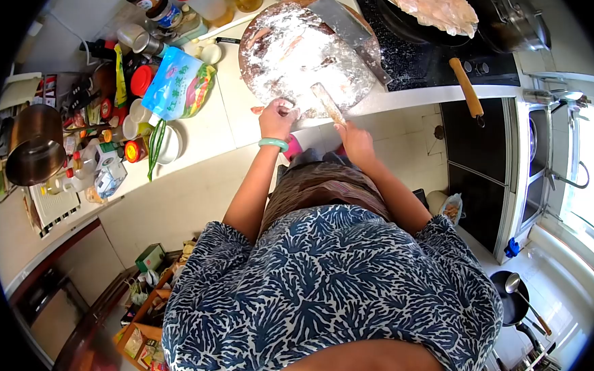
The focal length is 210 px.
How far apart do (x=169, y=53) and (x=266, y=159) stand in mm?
320

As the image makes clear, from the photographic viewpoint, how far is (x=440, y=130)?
1.32 meters

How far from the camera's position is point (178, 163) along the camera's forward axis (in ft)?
1.97

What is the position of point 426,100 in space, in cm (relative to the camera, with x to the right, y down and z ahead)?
(39.2, -26.1, 51.0)

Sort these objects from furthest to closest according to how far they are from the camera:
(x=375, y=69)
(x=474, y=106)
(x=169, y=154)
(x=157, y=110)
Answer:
(x=169, y=154), (x=375, y=69), (x=157, y=110), (x=474, y=106)

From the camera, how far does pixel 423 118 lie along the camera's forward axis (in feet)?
4.28

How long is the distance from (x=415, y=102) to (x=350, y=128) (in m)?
0.26

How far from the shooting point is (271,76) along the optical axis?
0.47 meters

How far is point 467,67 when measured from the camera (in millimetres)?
429

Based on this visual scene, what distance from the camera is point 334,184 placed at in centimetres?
41.8

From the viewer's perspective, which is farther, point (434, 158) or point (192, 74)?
point (434, 158)

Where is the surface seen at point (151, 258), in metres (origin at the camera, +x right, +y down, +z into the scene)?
(-1.280, 0.632, 1.411)

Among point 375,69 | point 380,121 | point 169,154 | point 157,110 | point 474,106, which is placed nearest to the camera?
point 474,106

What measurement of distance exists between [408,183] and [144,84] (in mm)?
1675

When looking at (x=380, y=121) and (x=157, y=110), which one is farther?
(x=380, y=121)

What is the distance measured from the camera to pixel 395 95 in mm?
517

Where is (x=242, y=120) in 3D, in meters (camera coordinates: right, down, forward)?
(-0.158, -0.186, 0.563)

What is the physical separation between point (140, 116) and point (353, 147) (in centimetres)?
56.0

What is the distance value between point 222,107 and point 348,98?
0.35 metres

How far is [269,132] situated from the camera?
43.3cm

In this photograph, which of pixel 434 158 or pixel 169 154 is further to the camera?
pixel 434 158

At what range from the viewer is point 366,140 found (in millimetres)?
460

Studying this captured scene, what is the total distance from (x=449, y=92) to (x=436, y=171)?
112.9 cm
